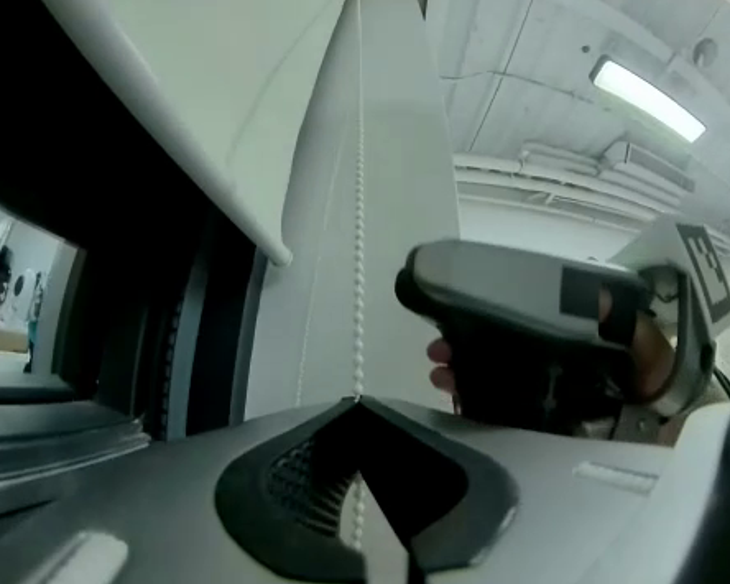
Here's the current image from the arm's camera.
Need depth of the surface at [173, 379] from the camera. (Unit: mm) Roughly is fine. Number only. 179
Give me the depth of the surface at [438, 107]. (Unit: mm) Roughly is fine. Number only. 334
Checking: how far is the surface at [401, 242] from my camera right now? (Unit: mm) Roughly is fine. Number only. 281
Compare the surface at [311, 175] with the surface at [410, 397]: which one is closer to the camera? surface at [410, 397]
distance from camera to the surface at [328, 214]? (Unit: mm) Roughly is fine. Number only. 292
